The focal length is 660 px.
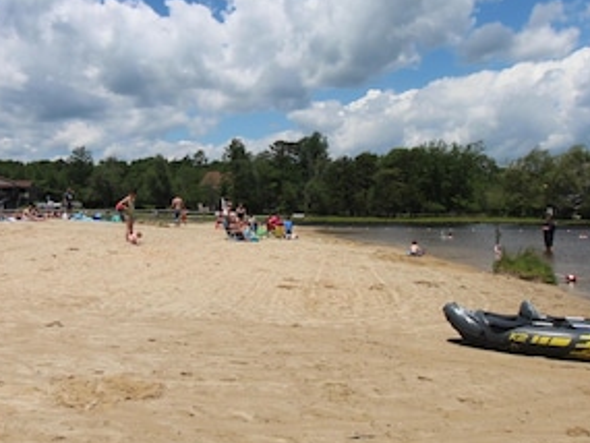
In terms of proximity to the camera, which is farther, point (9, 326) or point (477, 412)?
point (9, 326)

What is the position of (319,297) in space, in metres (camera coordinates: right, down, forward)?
(0.42, 1.47, 13.11)

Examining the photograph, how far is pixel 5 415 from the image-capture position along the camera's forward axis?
524cm

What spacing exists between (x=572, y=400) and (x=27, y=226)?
2818cm

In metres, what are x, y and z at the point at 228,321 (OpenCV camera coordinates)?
(-1.03, 1.52, 10.00)

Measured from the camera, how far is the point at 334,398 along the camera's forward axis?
6.52m

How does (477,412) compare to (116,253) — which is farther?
(116,253)

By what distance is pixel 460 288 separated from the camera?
16.4 metres

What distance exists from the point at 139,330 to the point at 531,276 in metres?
16.6

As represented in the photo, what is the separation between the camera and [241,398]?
6.27 meters

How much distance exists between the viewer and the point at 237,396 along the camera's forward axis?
6320 millimetres

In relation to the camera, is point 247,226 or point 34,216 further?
point 34,216

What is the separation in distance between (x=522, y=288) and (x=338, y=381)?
508 inches

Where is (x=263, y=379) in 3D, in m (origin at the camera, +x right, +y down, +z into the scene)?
(-0.35, 1.65, 6.96)

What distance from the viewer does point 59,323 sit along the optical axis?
8909 millimetres

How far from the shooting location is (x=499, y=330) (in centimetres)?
1004

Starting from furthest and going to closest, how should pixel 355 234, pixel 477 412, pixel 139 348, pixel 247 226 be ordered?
pixel 355 234 > pixel 247 226 > pixel 139 348 > pixel 477 412

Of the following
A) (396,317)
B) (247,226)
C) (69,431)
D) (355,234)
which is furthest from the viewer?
(355,234)

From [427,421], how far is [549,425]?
117 centimetres

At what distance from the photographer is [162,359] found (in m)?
7.41

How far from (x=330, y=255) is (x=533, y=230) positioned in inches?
2056

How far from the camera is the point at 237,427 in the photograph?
216 inches

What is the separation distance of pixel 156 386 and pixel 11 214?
42.7m
